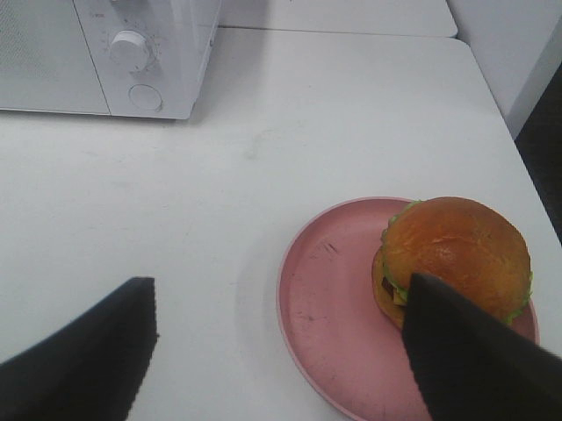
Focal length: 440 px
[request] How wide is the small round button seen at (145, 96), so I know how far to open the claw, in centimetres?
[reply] 3.6 centimetres
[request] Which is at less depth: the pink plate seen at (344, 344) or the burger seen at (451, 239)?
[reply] The burger is nearer the lens.
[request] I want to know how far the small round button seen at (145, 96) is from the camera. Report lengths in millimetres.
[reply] Roughly 497 millimetres.
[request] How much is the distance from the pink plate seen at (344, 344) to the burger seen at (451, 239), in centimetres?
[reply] About 12.4 centimetres apart.
